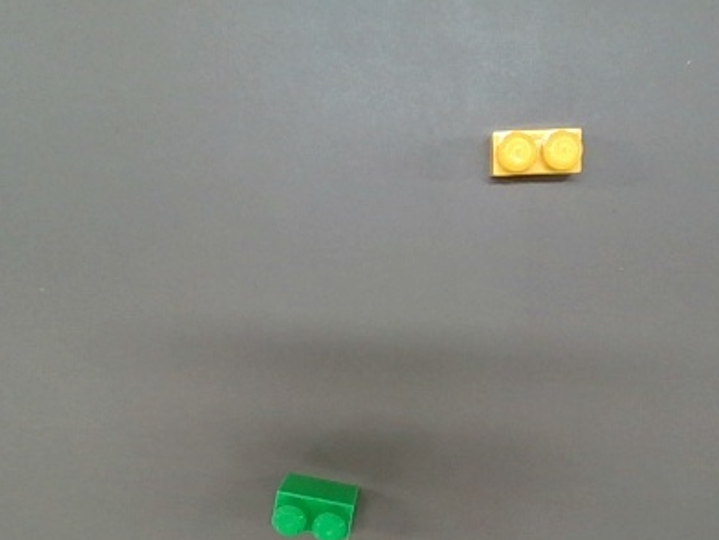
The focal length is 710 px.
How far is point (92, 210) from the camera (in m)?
0.56
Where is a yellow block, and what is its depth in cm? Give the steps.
Location: (525, 151)
Opposite edges: (491, 154), (583, 151)
Size in the image = √((583 - 491)² + (154 - 151)²) = 92 px
True size ≈ 6.3 cm
Depth = focal length × true size / size in the image = 710 × 6.3 / 92 = 48.6 cm
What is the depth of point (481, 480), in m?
0.59
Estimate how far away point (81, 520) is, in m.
0.61
